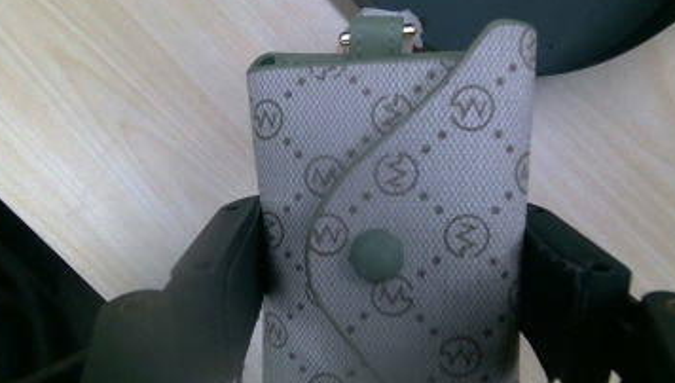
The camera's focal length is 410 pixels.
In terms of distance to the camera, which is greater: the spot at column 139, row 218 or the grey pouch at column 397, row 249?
The spot at column 139, row 218 is farther.
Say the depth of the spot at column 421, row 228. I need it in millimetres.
It's 77 millimetres away.
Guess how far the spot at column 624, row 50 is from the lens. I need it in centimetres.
Estimated at 16 centimetres.
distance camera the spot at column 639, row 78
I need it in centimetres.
Looks like 17 centimetres.
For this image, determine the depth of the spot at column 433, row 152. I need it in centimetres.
That's 7 centimetres.
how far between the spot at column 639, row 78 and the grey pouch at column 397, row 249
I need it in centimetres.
Roughly 16 centimetres in a straight line.
